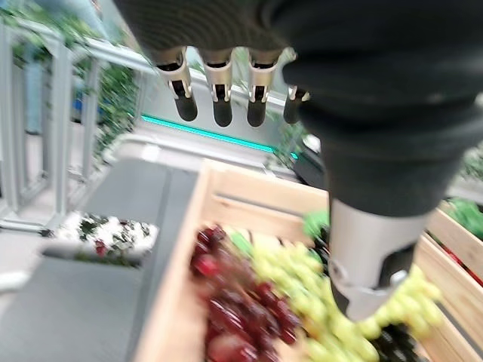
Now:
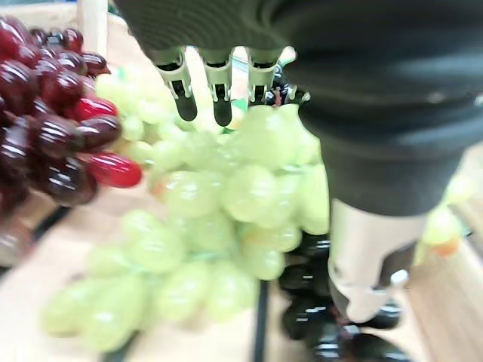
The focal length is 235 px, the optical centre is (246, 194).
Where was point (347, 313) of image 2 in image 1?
on the gripper
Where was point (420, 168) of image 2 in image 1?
on the gripper
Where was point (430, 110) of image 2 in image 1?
on the gripper
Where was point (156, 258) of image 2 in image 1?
out of view
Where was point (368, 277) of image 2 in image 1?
on the gripper
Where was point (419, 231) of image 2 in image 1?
on the gripper
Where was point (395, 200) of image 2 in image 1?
on the gripper
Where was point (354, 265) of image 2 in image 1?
on the gripper
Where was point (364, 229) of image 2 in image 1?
on the gripper
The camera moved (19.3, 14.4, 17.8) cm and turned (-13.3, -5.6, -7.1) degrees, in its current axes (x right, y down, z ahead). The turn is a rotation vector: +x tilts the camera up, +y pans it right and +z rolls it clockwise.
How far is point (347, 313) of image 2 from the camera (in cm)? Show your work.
Same point in image 1: it moves with the camera, so can't triangulate
Depth ≈ 9.2 cm
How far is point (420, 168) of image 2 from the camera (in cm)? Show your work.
Same point in image 1: it moves with the camera, so can't triangulate
Depth ≈ 5.5 cm
